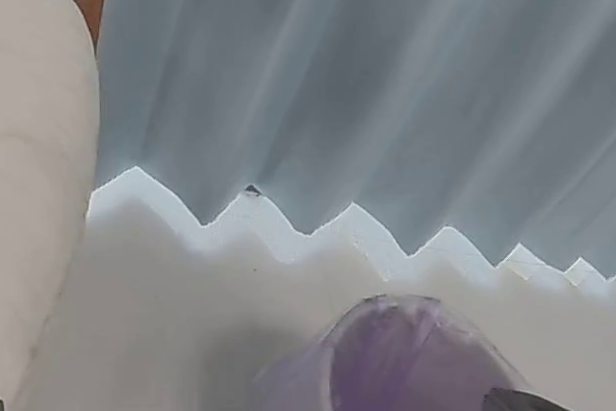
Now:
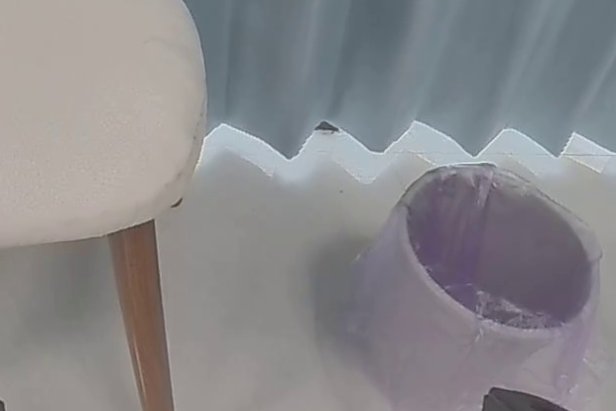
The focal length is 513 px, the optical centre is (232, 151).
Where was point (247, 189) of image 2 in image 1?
[149, 249]
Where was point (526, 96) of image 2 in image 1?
[478, 200]
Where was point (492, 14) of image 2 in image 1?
[463, 107]
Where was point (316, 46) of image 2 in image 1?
[262, 107]
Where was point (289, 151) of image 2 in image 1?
[204, 217]
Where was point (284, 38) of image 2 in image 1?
[225, 89]
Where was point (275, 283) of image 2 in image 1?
[161, 375]
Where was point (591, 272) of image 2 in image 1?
out of view
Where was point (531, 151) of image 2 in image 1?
[468, 256]
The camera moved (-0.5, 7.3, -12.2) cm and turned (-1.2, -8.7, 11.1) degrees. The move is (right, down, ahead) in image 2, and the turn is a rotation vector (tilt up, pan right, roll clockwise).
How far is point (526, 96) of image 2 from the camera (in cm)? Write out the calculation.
Match in image 1: (478, 200)
Lens distortion: too large to triangulate
Depth by eye ~ 93.4 cm
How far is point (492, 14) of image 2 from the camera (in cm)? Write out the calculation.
Match in image 1: (463, 107)
Lens distortion: too large to triangulate
Depth by eye ~ 78.1 cm
